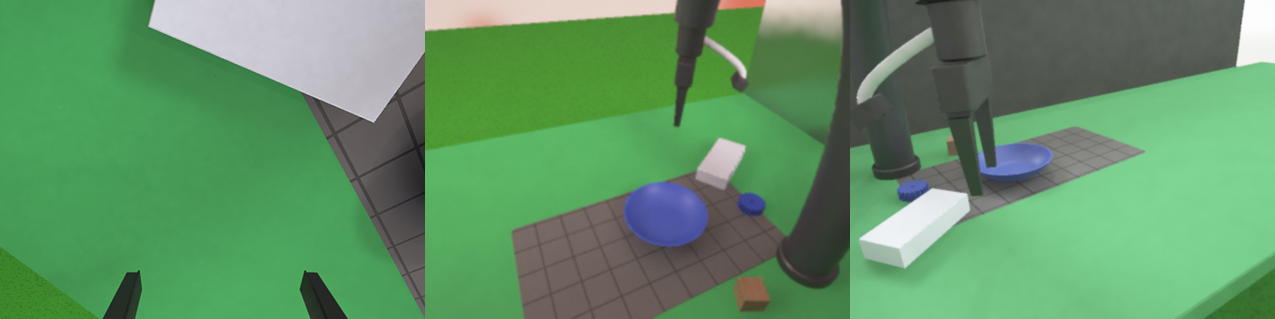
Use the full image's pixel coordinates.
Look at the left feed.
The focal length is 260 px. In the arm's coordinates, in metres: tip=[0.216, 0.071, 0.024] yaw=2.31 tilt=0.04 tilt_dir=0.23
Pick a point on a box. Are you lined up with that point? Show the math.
Box: at (309, 43)
Spot straight below the gripper: (217, 173)
Offset right in the image ≈ 0.044 m
Offset up in the image ≈ 0.100 m
Image right, in the arm's axes = (cos(yaw), sin(yaw)) = (cos(2.31), sin(2.31)) = (-0.674, 0.739)
Image up, in the arm's axes = (-sin(yaw), cos(yaw)) = (-0.739, -0.674)
Move = offset right * image right + offset up * image up = 0.044 * (-0.674, 0.739) + 0.100 * (-0.739, -0.674) = (-0.104, -0.035) m
New position = tip + move = (0.216, 0.071) + (-0.104, -0.035) = (0.112, 0.036) m
Length of the move = sqrt((-0.104)^2 + (-0.035)^2) = 0.110 m
Lined up (within 0.02 m)? 0.110 >= 0.02, so no
